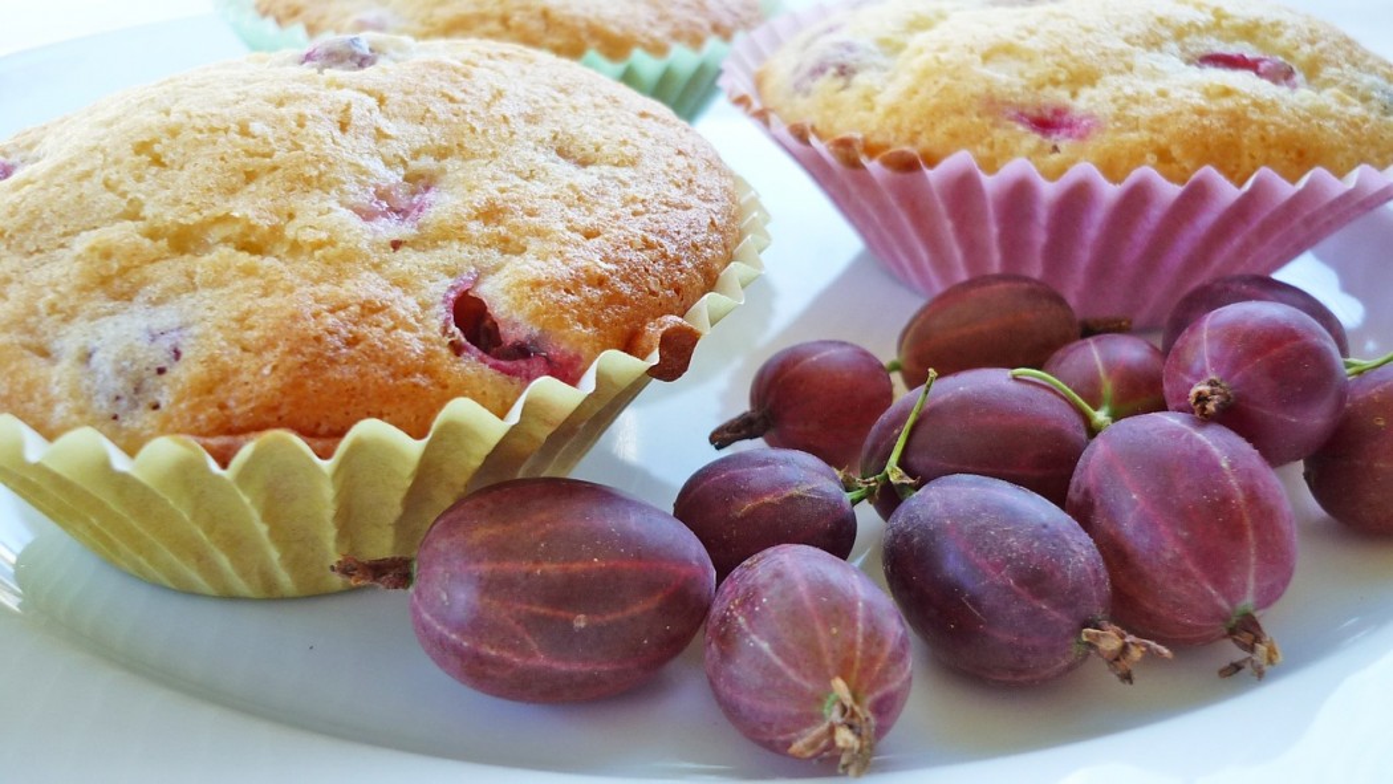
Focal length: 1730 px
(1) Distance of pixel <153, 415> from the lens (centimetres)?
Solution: 13.5cm
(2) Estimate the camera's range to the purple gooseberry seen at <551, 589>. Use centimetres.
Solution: 12.7cm
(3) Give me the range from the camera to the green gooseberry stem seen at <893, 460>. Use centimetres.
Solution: 14.2cm
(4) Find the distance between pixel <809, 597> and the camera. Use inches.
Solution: 4.9in
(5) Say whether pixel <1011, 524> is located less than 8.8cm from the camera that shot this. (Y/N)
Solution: N
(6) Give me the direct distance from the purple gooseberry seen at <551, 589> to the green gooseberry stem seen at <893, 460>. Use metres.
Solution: 0.032m
